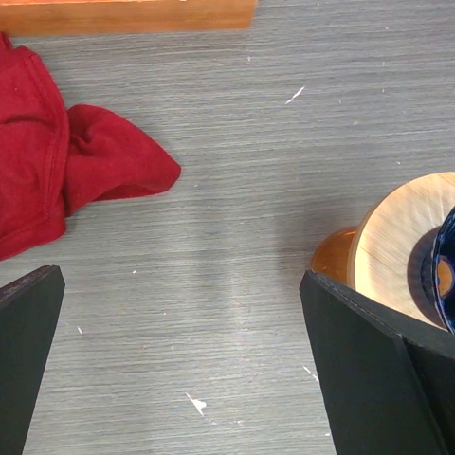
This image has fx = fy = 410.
Input: Along the approach vector, what's the offset from the TCP to the wooden disc located at (399, 227) in inches?
Output: 2.6 inches
Input: How should I move, left or right, to get my gripper in line with the wooden disc located at (399, 227)?
Output: Right
